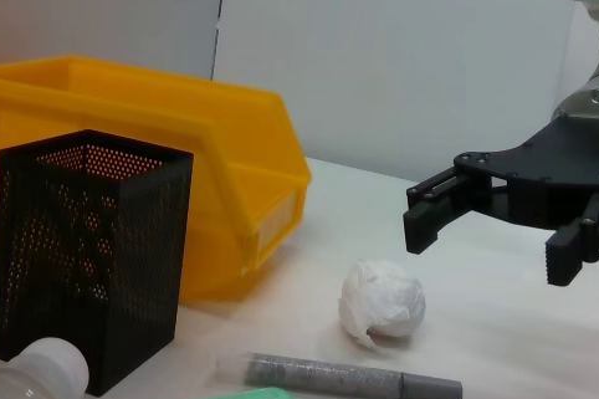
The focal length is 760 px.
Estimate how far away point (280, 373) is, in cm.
39.6
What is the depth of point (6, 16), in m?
0.59
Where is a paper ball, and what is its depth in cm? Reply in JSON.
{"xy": [380, 303], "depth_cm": 44.5}
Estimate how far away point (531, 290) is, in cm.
58.3
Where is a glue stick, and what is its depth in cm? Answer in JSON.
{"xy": [338, 377], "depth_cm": 39.8}
